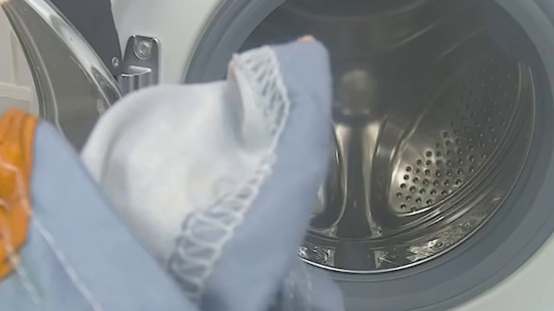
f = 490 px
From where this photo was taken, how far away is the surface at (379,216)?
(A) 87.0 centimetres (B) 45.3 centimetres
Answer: B
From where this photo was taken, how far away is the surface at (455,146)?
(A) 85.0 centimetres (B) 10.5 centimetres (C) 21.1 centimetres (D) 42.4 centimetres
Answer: D
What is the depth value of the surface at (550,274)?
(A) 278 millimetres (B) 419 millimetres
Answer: B
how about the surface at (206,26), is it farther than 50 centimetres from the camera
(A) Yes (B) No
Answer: B
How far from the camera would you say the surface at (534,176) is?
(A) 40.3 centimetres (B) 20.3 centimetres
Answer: A
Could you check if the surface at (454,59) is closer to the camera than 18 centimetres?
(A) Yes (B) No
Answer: B
